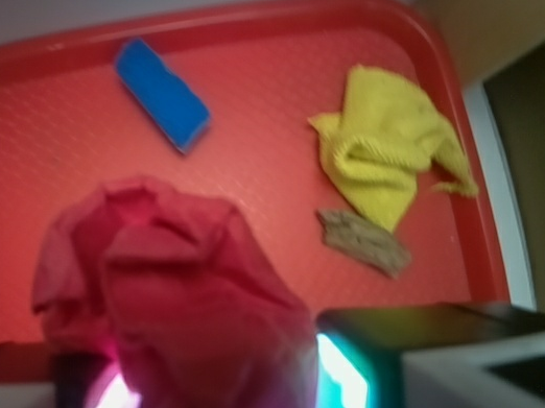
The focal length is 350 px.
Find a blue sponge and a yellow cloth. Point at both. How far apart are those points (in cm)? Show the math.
Blue sponge: pixel (174, 108), depth ≈ 20.4 cm
Yellow cloth: pixel (387, 134), depth ≈ 19.8 cm
Gap across the image ≈ 12.6 cm
Depth gap = 20.4 - 19.8 = 0.6 cm
Straight-line distance = sqrt(gap across the image^2 + depth gap^2) = sqrt(12.6^2 + 0.6^2) = 12.6 cm
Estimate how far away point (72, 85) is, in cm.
21.7
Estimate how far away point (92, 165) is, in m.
0.214
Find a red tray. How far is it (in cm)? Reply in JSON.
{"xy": [21, 124], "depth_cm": 21.3}
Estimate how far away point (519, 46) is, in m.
0.168
